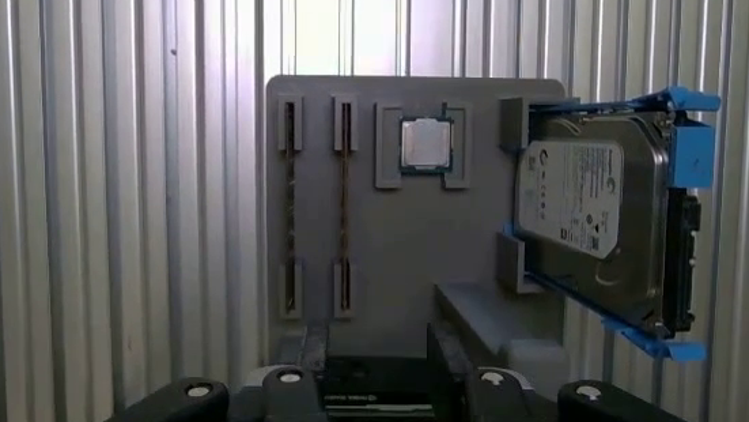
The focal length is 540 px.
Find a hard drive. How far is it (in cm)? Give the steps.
Location: (606, 222)
Edges: (607, 112), (607, 315)
Size in the image = 315 - 112 = 203 px
Physical size ~ 10.1 cm
Depth = focal length * physical size / size in the image = 540 * 10.1 / 203 = 26.9 cm
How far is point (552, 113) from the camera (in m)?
0.322
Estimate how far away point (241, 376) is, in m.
0.372
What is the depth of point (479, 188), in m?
0.372
